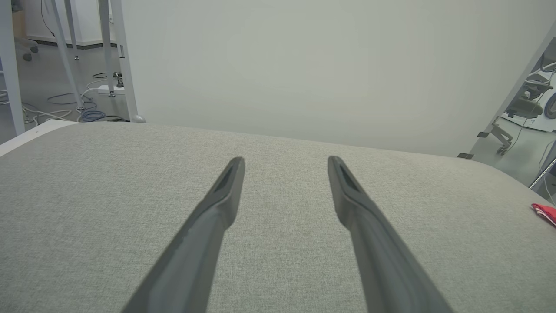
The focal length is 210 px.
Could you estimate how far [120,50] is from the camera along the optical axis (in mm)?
583

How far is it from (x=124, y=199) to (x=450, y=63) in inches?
32.60

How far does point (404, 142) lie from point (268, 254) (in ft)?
2.295

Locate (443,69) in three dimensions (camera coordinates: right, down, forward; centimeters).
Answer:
(48.6, -23.1, 60.6)

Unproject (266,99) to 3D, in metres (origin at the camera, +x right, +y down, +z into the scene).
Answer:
(-0.033, -0.151, 0.657)

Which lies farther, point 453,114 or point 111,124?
point 453,114

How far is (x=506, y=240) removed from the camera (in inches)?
11.52

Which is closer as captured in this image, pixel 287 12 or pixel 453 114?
pixel 287 12

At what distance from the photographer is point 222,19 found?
54.5cm

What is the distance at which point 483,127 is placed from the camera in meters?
0.707

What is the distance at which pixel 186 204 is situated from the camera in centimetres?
25.8

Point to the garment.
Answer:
(546, 212)

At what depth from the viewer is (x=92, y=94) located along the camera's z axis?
1353mm

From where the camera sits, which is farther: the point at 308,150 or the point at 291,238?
the point at 308,150

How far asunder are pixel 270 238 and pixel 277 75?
0.494 meters

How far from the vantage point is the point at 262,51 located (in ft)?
1.922

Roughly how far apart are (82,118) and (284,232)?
1385 millimetres

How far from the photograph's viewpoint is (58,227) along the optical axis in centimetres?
20.7
